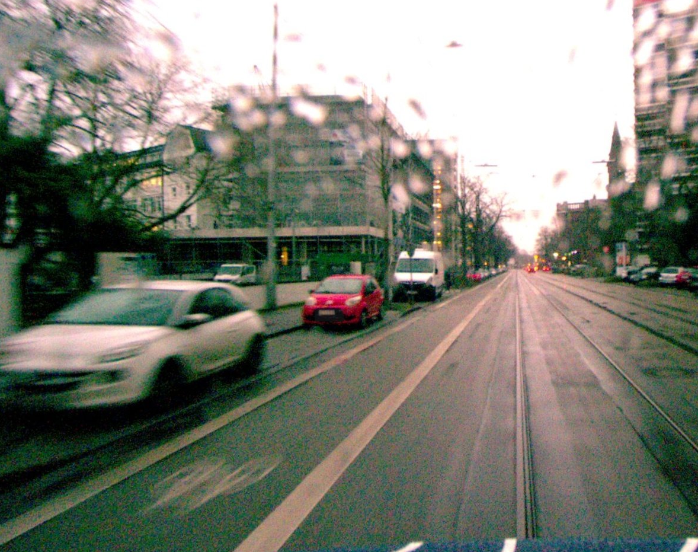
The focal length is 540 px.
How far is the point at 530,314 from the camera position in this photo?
17.3 metres

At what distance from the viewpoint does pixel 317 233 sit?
59324 mm

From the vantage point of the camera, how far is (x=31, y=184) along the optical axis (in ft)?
60.5

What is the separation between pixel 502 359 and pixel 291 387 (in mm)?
3555

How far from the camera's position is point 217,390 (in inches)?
345

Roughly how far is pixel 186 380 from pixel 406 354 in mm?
4425

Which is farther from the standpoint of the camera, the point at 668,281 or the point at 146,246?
the point at 668,281

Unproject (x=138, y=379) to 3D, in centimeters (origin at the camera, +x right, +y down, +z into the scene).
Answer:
(-209, 111, 678)

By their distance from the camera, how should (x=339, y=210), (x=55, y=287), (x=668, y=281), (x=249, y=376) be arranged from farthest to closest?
(x=339, y=210)
(x=668, y=281)
(x=55, y=287)
(x=249, y=376)

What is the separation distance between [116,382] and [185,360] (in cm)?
99

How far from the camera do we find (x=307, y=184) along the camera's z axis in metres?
65.3

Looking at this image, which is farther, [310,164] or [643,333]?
[310,164]

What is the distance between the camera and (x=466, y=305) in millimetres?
22658

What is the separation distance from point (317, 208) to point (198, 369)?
2268 inches

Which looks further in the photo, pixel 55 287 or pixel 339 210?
pixel 339 210

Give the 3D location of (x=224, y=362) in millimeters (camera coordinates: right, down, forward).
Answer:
(-1549, 1196, 8362)

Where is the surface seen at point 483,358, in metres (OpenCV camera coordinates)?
(2.49, 1.51, 9.64)

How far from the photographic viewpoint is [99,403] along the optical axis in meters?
6.52

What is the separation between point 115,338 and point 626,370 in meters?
6.77

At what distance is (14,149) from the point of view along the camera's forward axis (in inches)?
752

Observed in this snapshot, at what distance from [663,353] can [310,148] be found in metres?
57.4

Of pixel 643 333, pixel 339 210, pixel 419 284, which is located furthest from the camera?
pixel 339 210

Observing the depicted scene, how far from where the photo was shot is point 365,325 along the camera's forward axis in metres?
15.2
